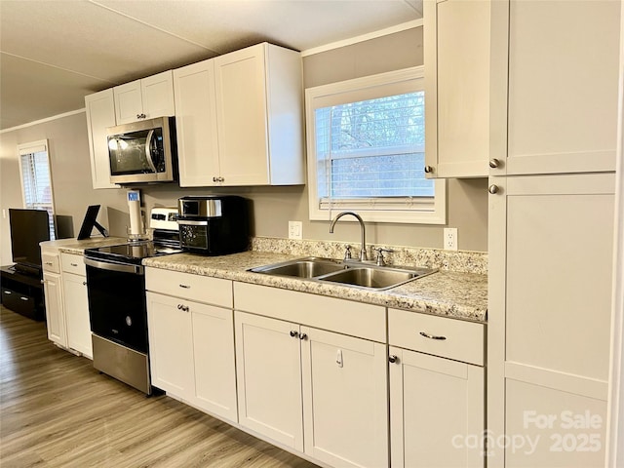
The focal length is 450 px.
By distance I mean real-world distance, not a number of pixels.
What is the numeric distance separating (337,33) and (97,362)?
2830 mm

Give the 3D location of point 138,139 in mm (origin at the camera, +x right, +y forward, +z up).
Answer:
(-1248, 3227, 678)

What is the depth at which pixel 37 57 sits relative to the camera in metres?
2.79

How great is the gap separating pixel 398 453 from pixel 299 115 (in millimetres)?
1919

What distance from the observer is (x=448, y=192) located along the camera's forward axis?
224 centimetres

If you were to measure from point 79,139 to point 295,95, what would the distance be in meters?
2.99

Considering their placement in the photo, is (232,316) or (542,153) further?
(232,316)

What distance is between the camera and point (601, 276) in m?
1.28

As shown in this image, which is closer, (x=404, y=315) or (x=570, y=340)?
(x=570, y=340)

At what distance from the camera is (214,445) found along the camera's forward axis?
94.8 inches

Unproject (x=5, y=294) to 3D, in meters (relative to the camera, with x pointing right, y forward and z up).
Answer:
(-3.69, 5.39, -0.73)

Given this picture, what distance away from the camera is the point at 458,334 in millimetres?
1562

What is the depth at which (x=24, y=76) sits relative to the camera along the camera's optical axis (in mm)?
3246

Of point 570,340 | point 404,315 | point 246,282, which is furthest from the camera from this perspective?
point 246,282

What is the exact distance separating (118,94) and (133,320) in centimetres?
174

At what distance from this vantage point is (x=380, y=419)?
1826 millimetres

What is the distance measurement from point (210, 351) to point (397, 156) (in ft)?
4.95

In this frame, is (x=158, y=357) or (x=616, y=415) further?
(x=158, y=357)

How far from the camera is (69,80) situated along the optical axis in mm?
3377

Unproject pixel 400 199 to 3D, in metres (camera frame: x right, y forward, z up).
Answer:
(0.49, 2.49, 0.19)

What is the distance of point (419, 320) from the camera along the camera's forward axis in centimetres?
166

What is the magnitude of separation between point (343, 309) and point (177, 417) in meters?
1.48

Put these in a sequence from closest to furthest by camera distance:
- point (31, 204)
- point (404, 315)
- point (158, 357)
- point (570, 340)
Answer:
point (570, 340) → point (404, 315) → point (158, 357) → point (31, 204)
